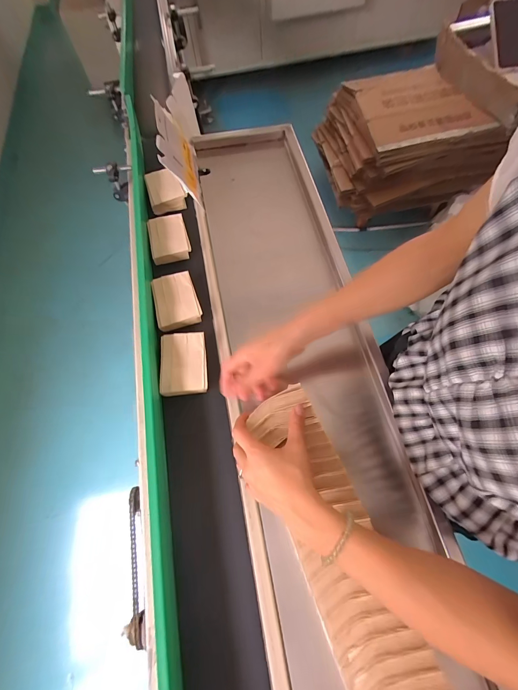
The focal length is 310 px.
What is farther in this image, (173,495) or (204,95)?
(204,95)

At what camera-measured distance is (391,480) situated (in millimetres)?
511

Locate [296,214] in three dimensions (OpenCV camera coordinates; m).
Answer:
(0.128, -0.442, 1.037)

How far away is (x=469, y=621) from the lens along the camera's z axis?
0.812 ft

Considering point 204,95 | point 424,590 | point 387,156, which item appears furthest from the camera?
point 204,95

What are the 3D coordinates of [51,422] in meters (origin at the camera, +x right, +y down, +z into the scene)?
(-1.270, 0.473, 1.874)

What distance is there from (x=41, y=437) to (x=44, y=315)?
0.773 m

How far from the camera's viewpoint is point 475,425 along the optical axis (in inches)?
9.48

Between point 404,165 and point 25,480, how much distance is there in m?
2.490

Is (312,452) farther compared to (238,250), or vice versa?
(238,250)

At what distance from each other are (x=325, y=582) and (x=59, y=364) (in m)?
2.215

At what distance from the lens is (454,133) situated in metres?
1.374

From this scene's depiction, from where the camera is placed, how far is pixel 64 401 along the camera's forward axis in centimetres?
200.6

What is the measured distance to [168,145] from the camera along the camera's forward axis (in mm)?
623

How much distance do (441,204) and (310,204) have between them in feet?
3.916

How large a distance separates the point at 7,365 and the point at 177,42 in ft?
6.047

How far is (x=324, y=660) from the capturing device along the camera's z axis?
667 millimetres

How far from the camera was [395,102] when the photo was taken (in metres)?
1.459

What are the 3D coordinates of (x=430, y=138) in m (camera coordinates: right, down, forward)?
(0.766, -0.922, 1.367)

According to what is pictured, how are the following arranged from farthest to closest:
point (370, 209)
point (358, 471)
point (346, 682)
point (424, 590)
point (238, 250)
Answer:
point (370, 209) > point (238, 250) > point (358, 471) > point (346, 682) > point (424, 590)

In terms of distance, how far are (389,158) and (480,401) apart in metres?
1.509

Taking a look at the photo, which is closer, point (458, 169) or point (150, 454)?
point (150, 454)

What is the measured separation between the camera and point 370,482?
1.957ft
